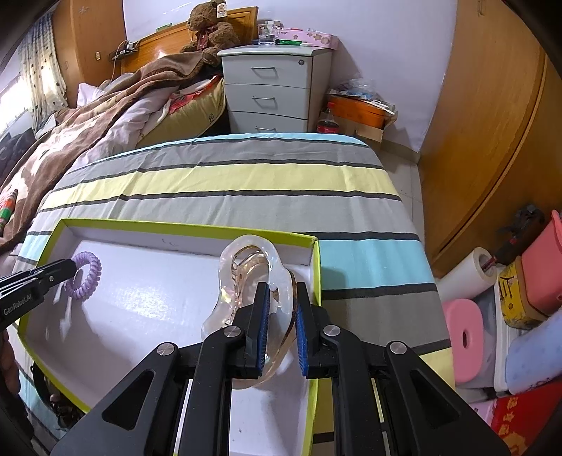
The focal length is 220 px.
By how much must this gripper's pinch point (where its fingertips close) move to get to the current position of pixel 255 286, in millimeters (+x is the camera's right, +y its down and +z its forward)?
(-15, -9, -12)

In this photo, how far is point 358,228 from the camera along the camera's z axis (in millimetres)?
182

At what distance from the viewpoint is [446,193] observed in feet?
1.996

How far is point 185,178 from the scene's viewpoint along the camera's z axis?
0.224 meters

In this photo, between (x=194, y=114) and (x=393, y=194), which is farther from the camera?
(x=194, y=114)

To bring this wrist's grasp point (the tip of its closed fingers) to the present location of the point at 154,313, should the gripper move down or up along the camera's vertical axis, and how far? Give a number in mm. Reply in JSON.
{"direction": "down", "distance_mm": 21}

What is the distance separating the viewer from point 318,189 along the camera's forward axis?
0.692 feet

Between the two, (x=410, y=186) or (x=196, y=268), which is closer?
(x=196, y=268)

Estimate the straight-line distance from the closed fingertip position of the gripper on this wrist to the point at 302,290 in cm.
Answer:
2.5

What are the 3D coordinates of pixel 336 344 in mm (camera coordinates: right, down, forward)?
(20, 38, 67)

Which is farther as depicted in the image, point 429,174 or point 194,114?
point 429,174

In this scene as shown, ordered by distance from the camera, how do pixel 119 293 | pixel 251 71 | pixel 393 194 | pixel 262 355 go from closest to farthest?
pixel 262 355 < pixel 119 293 < pixel 393 194 < pixel 251 71

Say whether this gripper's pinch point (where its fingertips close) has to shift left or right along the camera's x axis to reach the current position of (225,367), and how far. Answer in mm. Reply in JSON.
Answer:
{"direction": "left", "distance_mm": 18}

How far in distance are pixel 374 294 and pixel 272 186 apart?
139mm

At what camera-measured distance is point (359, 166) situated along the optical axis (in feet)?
0.776

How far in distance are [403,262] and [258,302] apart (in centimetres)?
13.3

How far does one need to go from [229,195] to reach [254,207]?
0.031m

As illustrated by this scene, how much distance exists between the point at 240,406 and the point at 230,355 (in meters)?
0.073

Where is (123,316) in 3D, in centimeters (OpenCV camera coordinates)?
(-12.2, 6.4, 12.9)

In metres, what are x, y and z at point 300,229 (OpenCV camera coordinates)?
(0.018, -0.005, 0.182)

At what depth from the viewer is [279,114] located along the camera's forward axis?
0.813 meters

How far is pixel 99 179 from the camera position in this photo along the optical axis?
235 millimetres

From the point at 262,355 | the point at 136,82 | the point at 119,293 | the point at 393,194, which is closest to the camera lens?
the point at 262,355

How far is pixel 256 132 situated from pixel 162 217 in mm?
869

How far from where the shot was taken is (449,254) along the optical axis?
555 millimetres

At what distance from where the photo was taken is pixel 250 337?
0.072 metres

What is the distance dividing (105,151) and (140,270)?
1.770 ft
